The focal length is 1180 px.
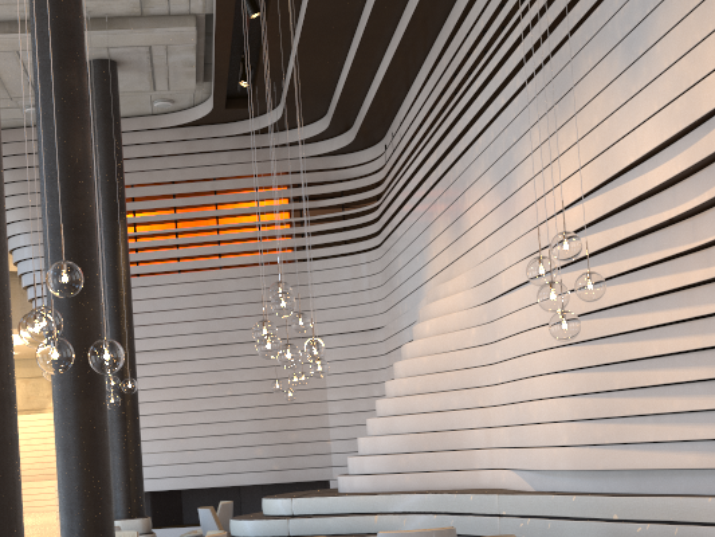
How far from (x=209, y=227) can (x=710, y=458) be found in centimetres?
1033

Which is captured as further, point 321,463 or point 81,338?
point 321,463

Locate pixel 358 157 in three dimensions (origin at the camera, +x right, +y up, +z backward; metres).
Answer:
(0.01, 1.51, -16.62)

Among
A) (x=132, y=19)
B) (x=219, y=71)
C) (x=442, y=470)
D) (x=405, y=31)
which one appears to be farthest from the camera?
(x=219, y=71)

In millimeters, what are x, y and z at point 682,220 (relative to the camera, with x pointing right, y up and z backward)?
(1855, 262, -6955)

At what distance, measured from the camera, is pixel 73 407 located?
7953 millimetres

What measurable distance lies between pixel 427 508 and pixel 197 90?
760cm

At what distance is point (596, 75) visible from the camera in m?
7.51

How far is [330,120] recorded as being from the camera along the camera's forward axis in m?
15.7

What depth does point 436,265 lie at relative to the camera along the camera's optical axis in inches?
484

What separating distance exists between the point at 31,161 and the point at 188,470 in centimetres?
488

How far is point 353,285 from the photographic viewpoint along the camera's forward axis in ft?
52.8

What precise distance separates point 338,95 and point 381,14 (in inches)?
107

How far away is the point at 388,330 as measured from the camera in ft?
50.0

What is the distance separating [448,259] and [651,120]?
5.14 metres

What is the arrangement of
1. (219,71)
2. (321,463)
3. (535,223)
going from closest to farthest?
(535,223)
(219,71)
(321,463)

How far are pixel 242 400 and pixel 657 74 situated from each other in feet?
34.8

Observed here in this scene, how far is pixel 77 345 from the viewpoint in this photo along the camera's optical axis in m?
8.02

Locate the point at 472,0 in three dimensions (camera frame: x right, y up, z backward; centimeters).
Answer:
(101, 236, -1087)

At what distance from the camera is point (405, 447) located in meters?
11.0

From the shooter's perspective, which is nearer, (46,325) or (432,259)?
(46,325)

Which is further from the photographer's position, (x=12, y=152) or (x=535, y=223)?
(x=12, y=152)

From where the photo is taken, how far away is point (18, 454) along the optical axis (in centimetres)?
378
